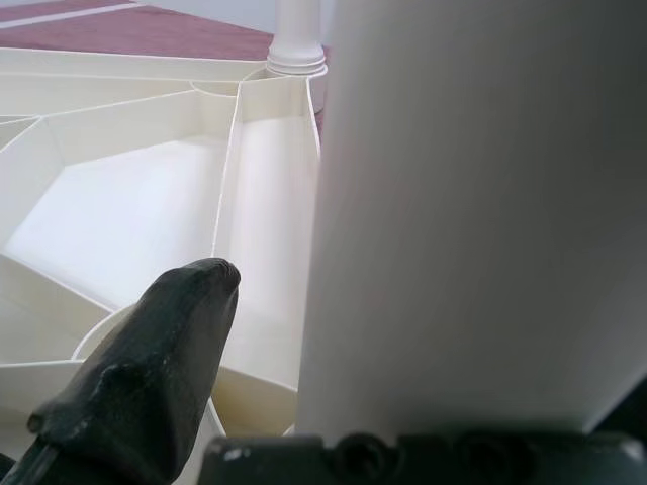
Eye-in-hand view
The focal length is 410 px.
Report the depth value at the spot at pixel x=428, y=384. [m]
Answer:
approx. 0.060 m
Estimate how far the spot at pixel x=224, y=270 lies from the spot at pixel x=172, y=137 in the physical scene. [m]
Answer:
approx. 0.206 m
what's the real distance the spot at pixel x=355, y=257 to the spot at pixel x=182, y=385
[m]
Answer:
approx. 0.036 m
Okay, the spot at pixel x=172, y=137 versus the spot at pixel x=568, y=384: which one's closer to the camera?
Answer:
the spot at pixel x=568, y=384
